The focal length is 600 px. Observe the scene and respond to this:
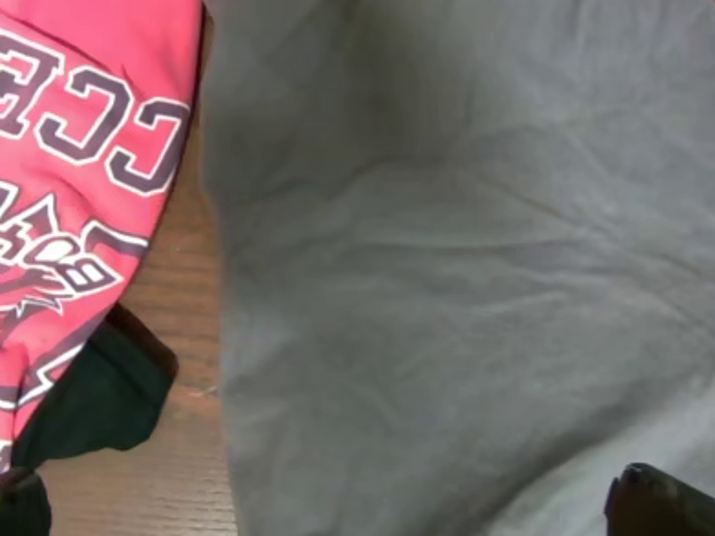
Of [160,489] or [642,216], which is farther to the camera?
[642,216]

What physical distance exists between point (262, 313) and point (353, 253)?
0.176 ft

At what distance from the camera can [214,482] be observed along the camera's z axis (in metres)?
0.27

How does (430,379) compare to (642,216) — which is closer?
(430,379)

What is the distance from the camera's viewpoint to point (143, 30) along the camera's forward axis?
289mm

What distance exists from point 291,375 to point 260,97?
142mm

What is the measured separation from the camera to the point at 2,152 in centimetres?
26.5

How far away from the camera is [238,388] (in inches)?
10.95

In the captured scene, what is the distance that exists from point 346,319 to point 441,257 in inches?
2.22

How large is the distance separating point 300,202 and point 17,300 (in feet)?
0.45

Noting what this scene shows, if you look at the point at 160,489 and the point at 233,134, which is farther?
the point at 233,134

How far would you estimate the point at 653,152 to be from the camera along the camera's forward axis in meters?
0.31

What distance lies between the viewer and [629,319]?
0.974 feet

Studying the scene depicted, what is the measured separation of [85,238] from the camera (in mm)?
269

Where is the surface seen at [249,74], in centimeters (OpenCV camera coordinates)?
(-5.6, -10.0, 30.7)

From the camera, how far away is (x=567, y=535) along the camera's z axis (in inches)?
10.86

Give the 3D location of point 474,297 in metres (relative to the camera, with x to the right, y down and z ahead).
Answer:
(0.057, 0.014, 0.294)

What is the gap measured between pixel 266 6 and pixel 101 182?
128 millimetres

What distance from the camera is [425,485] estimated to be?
0.28 meters

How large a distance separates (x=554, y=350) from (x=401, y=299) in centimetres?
7.9

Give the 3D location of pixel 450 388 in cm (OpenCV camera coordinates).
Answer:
(4.4, 5.8, 28.5)
